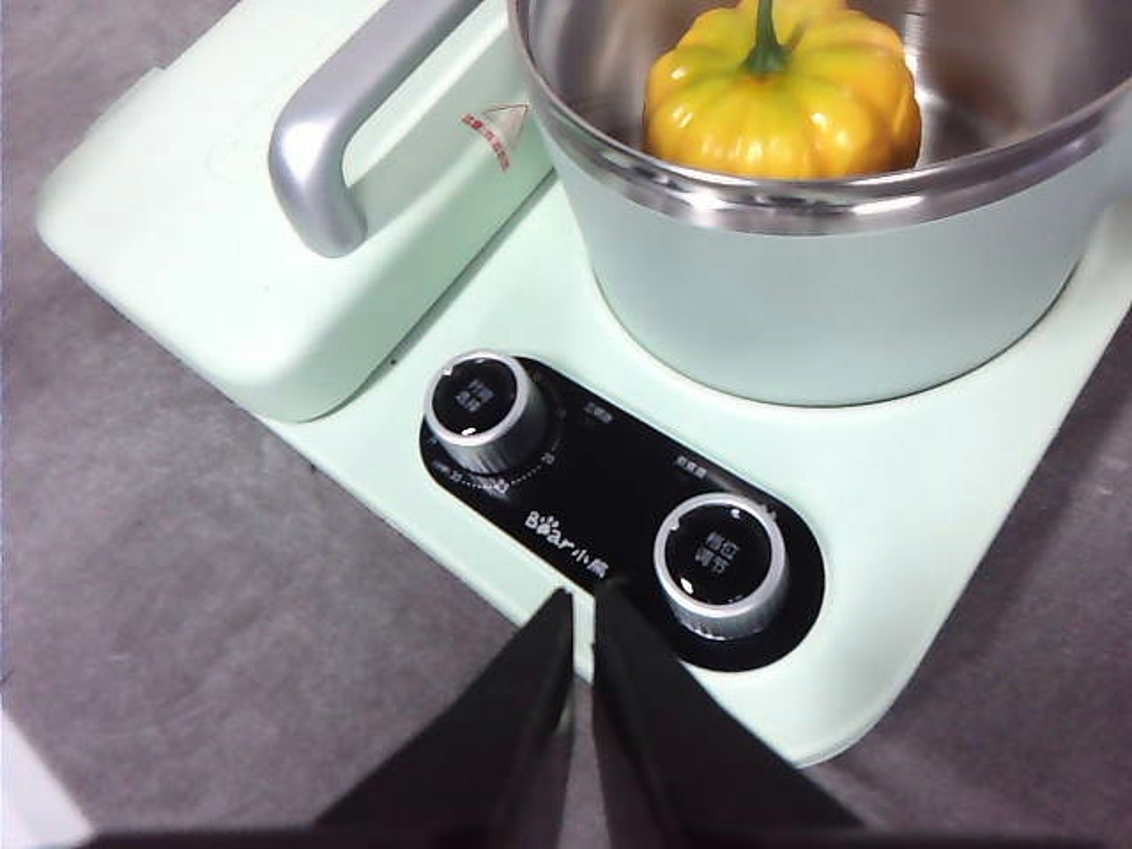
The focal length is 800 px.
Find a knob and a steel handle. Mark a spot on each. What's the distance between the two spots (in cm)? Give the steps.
Knob: pixel (717, 549), depth ≈ 20.0 cm
Steel handle: pixel (328, 110), depth ≈ 23.2 cm
Gap in the image plane ≈ 16.3 cm
Depth gap = 23.2 − 20.0 = 3.2 cm
Distance = √(gap in the image plane² + depth gap²) = √(16.3² + 3.2²) = 16.6 cm
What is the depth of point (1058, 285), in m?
0.22
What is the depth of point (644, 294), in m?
0.22
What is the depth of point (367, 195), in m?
0.26
